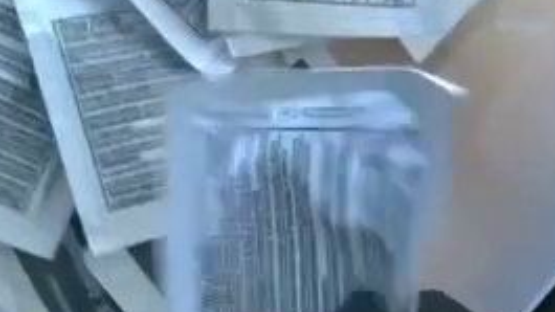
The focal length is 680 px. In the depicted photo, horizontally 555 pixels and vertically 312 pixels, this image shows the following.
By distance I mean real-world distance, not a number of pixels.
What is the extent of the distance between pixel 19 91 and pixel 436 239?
127mm

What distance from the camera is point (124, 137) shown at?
153 mm

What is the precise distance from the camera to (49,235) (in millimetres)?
154

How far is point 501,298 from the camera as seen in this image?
223 mm

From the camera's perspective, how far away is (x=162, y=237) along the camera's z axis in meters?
0.160

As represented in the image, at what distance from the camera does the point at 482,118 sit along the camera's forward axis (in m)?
0.208

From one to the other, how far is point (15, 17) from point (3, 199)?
0.038 m

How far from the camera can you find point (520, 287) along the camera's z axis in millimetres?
225

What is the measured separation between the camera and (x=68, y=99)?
0.151 meters

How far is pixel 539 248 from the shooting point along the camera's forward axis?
225 mm

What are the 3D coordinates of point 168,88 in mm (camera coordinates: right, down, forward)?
(-23, -14, 153)

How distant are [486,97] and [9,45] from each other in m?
0.132

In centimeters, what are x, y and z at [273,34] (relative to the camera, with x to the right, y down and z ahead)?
(-0.1, -2.7, 15.6)

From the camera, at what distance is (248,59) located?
0.513ft

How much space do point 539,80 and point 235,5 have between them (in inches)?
4.29

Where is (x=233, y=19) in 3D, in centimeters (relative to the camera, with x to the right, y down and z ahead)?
(-0.9, -2.9, 15.3)
